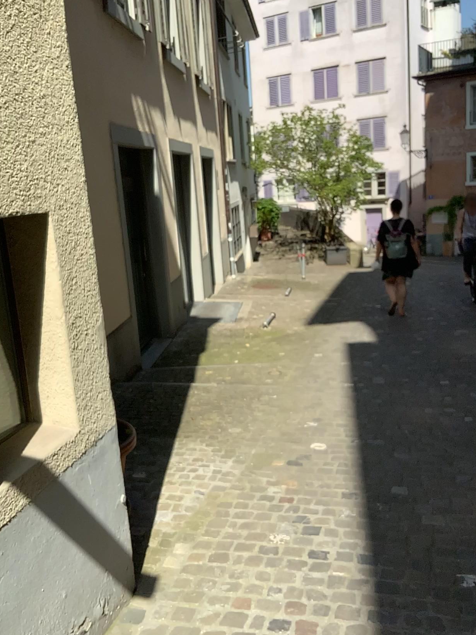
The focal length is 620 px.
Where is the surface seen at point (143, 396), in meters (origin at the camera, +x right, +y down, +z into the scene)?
(-0.76, 0.62, 4.97)

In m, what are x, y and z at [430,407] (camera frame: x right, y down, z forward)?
(1.43, 0.67, 4.62)

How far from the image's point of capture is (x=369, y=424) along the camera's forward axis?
4347 millimetres

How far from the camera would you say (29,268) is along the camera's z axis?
6.71ft

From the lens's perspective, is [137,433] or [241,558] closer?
[241,558]

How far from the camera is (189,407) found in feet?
16.4

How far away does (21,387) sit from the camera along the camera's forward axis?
2.18 metres

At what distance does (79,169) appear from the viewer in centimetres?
212

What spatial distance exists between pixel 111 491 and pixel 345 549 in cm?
109

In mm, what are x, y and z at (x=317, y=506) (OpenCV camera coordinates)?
(402, 957, 3177)

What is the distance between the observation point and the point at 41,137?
6.34 ft

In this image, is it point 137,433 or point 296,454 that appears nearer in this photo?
point 296,454

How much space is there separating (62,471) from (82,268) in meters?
0.68

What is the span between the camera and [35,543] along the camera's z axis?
1900 mm

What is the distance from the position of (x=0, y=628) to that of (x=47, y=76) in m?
1.63

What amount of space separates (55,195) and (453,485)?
2535mm

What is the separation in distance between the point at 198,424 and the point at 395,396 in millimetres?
1618

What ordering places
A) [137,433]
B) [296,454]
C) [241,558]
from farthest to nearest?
1. [137,433]
2. [296,454]
3. [241,558]

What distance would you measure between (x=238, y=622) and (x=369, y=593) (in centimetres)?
52

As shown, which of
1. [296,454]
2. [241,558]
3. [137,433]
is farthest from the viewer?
[137,433]

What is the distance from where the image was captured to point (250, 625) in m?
2.28

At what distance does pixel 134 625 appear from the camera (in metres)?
2.32
